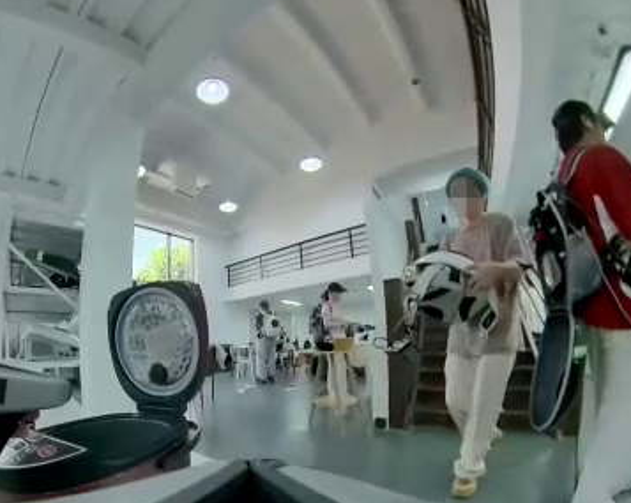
deeper of the point at 23,251 and the point at 250,452 ... point at 250,452
point-to-point distance the point at 225,242–the point at 250,452 (meters) ... 6.8
the point at 326,412 distance from lens (meters) ... 2.5
the point at 94,159 → the point at 23,251 length (meters) ... 0.7
closer one (the point at 225,242, the point at 301,454) ... point at 301,454
the point at 356,262 distance from viewpoint (meters) ... 6.3
